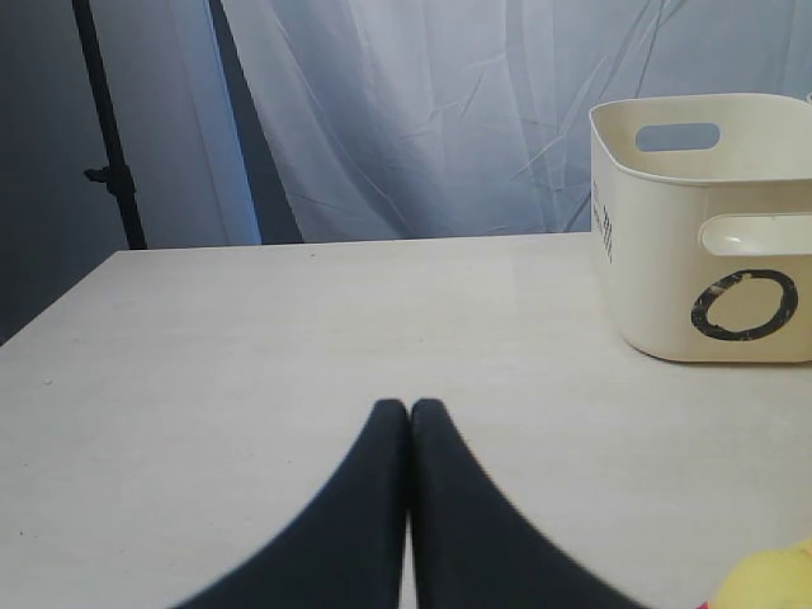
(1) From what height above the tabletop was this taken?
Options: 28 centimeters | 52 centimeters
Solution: 28 centimeters
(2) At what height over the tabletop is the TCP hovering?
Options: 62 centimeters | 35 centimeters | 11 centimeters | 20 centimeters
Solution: 20 centimeters
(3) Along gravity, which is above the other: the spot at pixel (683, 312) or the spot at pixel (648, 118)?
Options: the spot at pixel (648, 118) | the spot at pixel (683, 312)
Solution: the spot at pixel (648, 118)
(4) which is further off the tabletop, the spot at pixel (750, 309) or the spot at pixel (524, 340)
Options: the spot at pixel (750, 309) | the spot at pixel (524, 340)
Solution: the spot at pixel (750, 309)
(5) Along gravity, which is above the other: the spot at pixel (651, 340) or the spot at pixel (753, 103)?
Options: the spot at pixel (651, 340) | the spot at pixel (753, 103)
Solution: the spot at pixel (753, 103)
